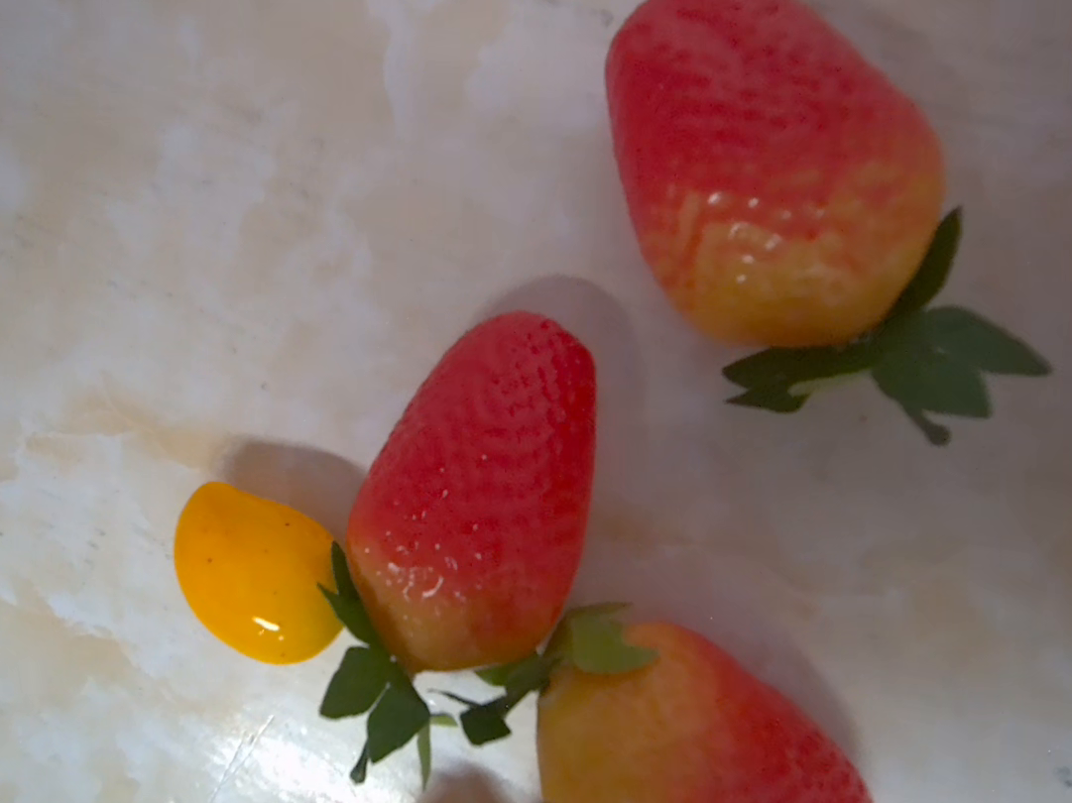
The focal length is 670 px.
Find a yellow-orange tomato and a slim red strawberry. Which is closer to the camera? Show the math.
Yellow-orange tomato: at (252, 551), depth ≈ 12.4 cm
Slim red strawberry: at (714, 799), depth ≈ 10.3 cm
Compare the depths: 10.3 < 12.4
Closer: slim red strawberry
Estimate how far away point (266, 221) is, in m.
0.142
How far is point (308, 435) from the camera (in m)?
0.142
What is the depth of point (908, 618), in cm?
12.2
